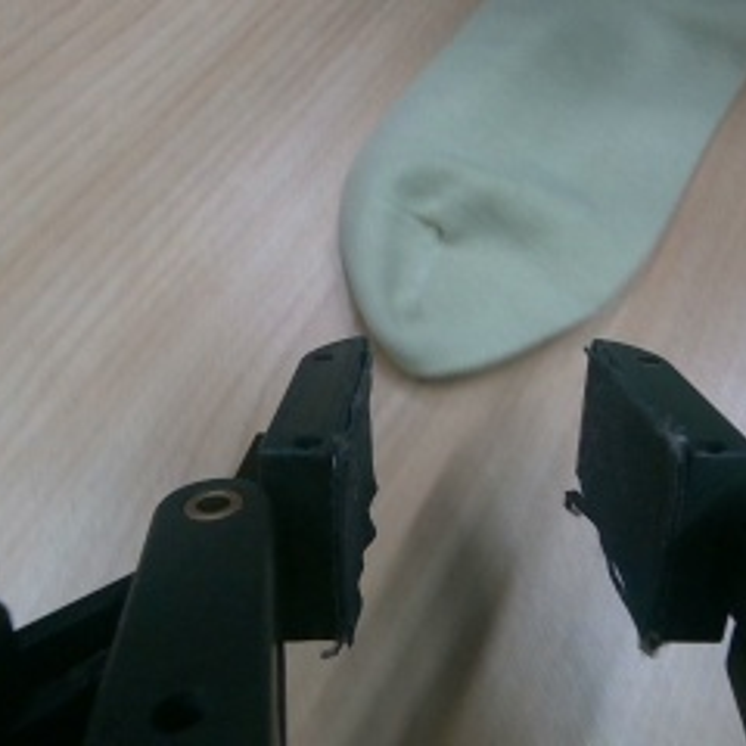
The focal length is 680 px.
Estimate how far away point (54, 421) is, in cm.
13.4
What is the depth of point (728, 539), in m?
0.07
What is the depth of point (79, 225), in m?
0.16
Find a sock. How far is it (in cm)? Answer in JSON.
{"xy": [536, 188], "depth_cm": 15.9}
